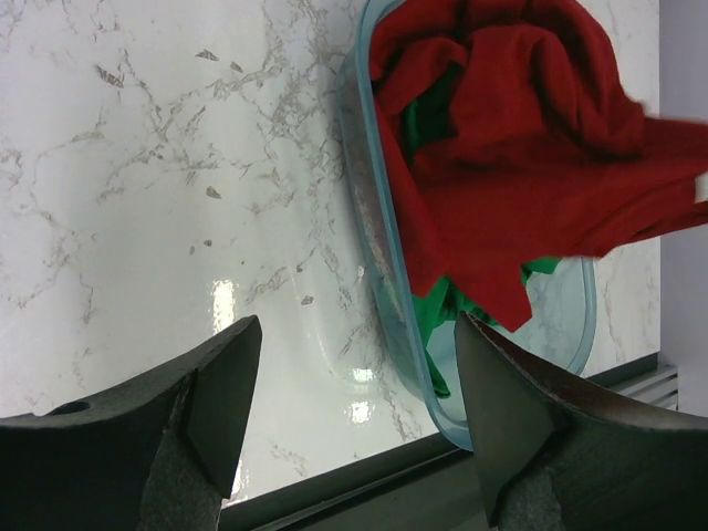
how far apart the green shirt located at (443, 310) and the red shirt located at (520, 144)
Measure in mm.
about 146 millimetres
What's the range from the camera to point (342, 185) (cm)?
about 35.2 centimetres
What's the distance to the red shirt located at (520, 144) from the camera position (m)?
about 0.331 metres
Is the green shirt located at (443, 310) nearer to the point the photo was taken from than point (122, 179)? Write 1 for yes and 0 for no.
0
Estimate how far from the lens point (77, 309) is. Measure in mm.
about 246 millimetres
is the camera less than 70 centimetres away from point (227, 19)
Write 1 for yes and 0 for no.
1
